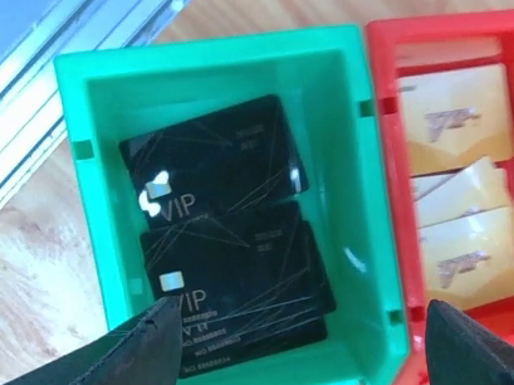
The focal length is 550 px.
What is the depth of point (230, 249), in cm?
28.7
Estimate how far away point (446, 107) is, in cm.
30.6
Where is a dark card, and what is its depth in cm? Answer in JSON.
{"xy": [214, 165], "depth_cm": 28.2}
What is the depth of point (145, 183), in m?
0.275
